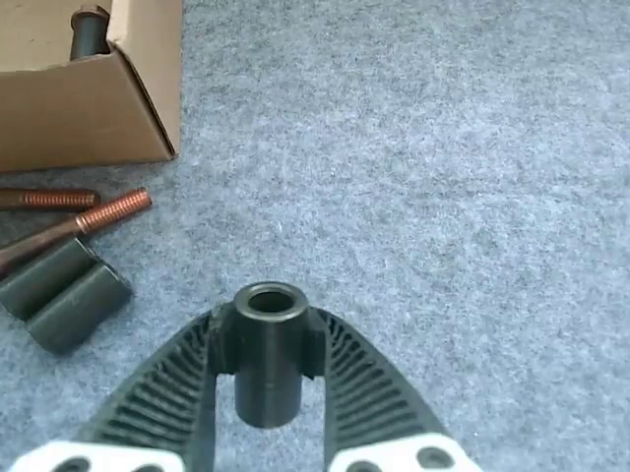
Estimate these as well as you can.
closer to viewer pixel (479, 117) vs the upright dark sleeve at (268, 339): upright dark sleeve at (268, 339)
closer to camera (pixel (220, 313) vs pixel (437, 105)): pixel (220, 313)
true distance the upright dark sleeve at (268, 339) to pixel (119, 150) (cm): 12.7
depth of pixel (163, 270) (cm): 18.7
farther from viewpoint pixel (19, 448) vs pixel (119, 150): pixel (119, 150)
